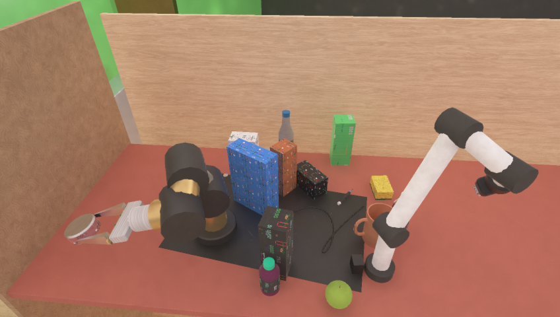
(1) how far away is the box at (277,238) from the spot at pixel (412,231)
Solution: Somewhere around 49.9 cm.
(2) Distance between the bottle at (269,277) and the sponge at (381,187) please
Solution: ~54.4 cm
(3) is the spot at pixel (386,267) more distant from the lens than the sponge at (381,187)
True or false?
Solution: False
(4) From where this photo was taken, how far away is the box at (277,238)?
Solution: The camera is 80.2 cm from the box at (277,238).
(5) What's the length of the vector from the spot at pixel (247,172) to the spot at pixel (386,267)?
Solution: I'd say 48.8 cm.
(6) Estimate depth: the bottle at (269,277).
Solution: About 82.4 cm.
